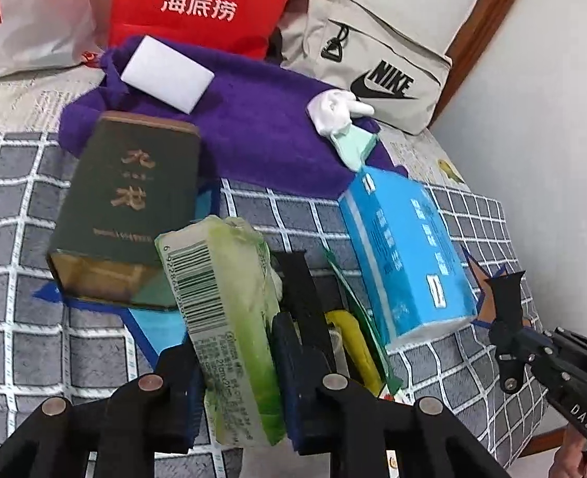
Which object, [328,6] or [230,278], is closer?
[230,278]

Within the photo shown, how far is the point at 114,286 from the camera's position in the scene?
6.27 inches

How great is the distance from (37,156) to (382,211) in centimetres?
29.4

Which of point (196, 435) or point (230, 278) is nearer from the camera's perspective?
point (196, 435)

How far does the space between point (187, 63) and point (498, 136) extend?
0.68 m

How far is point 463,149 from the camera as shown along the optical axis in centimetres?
69.8

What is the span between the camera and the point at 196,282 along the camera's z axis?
0.290 ft

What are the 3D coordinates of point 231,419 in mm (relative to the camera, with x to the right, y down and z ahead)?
(-18, 59, 91)

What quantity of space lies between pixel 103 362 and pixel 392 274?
21.8 cm

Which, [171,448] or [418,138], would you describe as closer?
[171,448]

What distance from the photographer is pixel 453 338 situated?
0.962ft

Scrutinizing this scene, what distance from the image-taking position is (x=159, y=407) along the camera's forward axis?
0.223 feet

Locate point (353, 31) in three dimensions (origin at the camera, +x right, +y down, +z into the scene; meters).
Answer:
(0.104, -0.312, 0.408)

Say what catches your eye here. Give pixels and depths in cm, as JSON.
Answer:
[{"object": "dark green tin", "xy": [129, 212], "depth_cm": 15.3}, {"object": "green wet-wipe pack", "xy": [231, 322], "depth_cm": 8.7}, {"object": "white sponge", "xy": [168, 79], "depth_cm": 26.3}, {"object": "purple towel", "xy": [246, 124], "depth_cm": 33.8}]

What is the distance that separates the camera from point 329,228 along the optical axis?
305 millimetres

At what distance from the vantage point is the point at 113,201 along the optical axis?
0.15m

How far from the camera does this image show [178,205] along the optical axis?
17.0 cm

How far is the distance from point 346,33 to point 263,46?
126mm
